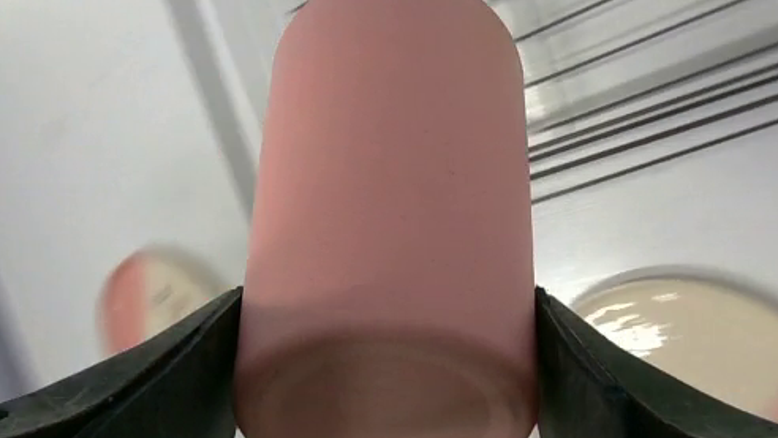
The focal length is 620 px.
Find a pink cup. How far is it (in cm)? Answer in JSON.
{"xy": [386, 353], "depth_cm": 11.2}
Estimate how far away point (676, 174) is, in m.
0.399
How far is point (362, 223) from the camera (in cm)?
12.0
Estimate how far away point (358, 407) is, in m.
0.123
